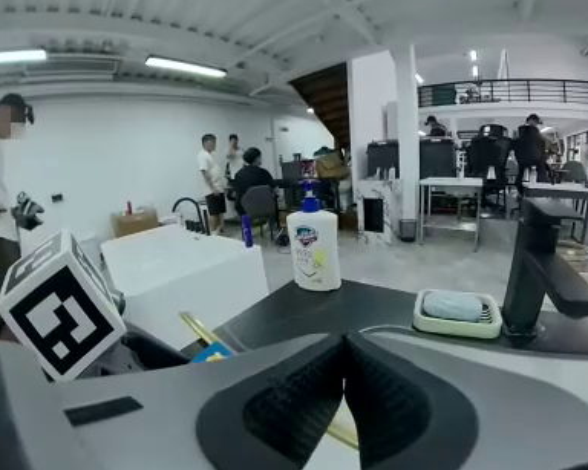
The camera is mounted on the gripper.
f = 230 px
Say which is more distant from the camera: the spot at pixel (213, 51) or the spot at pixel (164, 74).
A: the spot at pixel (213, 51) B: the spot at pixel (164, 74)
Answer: B: the spot at pixel (164, 74)
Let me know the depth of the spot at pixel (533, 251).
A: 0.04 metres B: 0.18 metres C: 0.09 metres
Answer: B: 0.18 metres
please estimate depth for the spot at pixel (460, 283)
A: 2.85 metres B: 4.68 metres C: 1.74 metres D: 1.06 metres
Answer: C: 1.74 metres
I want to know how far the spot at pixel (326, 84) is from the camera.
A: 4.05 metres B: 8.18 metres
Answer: A: 4.05 metres
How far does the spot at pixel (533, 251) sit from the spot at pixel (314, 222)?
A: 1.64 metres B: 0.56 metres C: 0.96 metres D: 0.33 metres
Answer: D: 0.33 metres
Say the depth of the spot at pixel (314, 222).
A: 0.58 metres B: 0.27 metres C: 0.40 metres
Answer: C: 0.40 metres
